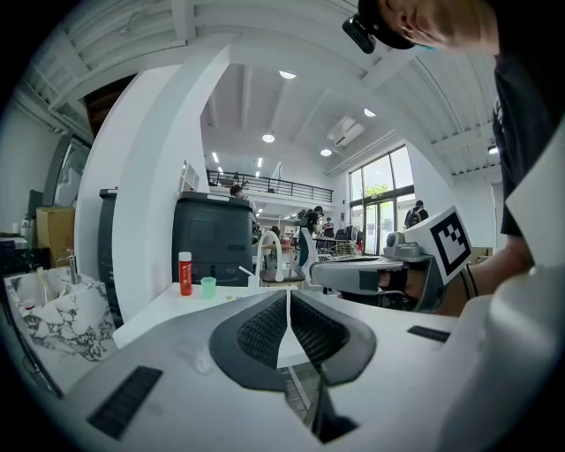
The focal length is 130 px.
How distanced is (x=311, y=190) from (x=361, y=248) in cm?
384.1

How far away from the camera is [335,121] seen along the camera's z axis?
423.7 cm

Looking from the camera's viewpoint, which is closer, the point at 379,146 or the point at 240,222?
the point at 240,222

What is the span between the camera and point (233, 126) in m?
5.046

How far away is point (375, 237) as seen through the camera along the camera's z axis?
5.033 metres

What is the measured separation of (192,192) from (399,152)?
20.539 feet

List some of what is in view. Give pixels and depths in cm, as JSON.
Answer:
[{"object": "bottle", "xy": [184, 272], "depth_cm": 51.8}, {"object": "cup", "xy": [207, 287], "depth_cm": 54.0}]

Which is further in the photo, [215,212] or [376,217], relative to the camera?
[376,217]

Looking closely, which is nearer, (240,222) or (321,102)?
(240,222)

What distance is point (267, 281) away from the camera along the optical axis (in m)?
1.044

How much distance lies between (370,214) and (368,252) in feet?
5.566

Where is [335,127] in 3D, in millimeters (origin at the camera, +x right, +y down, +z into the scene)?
(2022, -3862, 4385)

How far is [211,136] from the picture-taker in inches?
194.75

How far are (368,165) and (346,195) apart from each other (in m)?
1.800

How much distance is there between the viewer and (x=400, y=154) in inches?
145.62

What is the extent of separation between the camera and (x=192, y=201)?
27.48 inches

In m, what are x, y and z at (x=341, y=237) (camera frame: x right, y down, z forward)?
(2.246, 0.502, 5.049)

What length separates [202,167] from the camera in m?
2.889
